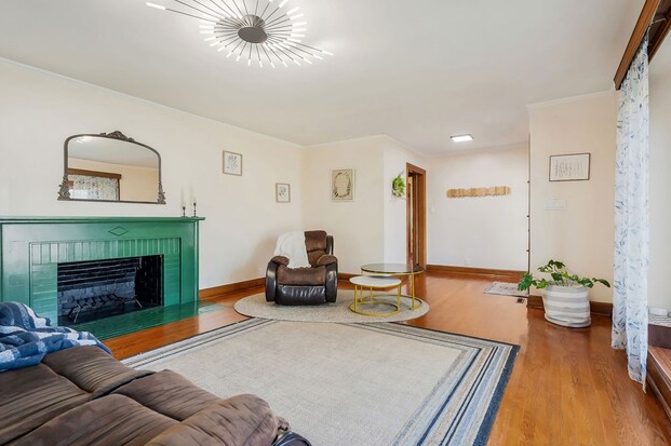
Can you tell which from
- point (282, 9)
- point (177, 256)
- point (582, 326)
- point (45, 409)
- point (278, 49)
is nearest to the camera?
point (45, 409)

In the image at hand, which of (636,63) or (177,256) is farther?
(177,256)

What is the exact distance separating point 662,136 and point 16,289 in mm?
5638

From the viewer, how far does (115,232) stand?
11.9 feet

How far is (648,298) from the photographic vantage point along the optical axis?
2.96 meters

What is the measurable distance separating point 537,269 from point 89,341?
163 inches

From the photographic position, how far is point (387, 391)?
2.04m

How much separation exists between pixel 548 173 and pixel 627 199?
1523 mm

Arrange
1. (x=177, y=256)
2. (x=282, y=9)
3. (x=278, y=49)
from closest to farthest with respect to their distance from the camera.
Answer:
(x=282, y=9) → (x=278, y=49) → (x=177, y=256)

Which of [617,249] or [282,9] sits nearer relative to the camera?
[282,9]

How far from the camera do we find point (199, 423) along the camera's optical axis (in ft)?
2.37

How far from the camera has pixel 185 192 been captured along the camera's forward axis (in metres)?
4.38

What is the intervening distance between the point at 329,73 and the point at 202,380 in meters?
2.67

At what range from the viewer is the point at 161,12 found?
7.41 ft

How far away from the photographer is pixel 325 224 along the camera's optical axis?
591cm

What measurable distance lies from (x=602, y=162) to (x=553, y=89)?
94 centimetres

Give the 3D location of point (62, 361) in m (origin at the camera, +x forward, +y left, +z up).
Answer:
(1.41, 1.12, -0.57)

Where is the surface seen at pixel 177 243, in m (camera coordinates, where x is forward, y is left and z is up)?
(4.19, 1.91, -0.25)

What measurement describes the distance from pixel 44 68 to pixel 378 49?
9.78 ft

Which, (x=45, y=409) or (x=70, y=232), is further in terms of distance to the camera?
(x=70, y=232)

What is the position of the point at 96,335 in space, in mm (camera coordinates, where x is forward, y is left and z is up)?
(3027, 2097, -988)

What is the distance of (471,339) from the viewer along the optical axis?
9.47ft

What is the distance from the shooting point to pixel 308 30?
245 centimetres
